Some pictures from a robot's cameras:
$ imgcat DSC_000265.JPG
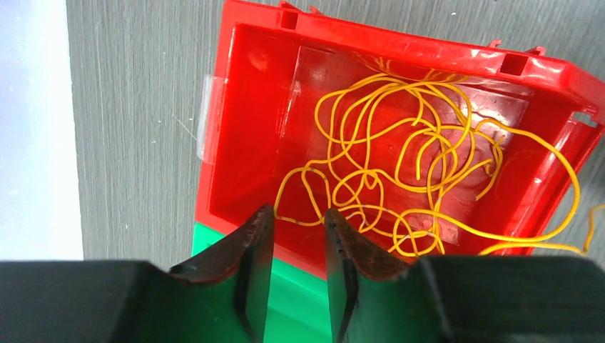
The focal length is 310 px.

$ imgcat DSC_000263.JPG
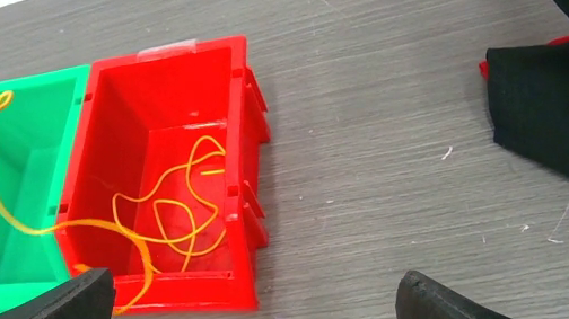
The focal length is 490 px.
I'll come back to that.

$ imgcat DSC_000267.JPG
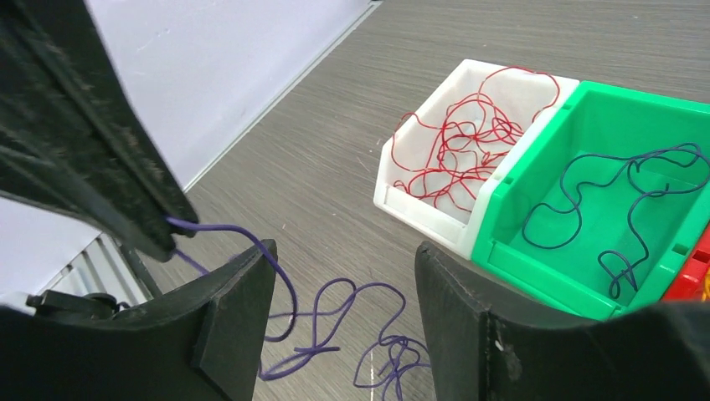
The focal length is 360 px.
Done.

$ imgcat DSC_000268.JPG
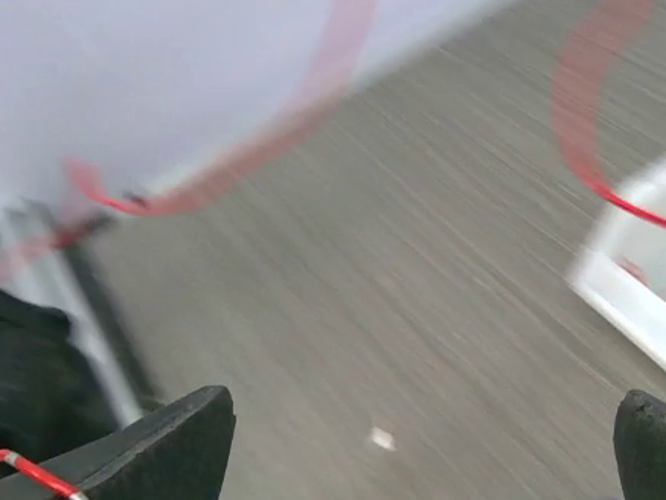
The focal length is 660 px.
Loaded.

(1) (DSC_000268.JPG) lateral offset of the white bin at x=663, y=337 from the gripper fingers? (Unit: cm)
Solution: right: 13
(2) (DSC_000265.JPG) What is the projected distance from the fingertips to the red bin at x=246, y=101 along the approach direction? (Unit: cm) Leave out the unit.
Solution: 6
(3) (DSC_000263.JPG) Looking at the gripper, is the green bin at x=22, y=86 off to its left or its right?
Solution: left
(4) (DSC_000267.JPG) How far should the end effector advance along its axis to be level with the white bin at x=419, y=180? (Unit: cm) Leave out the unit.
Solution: 21
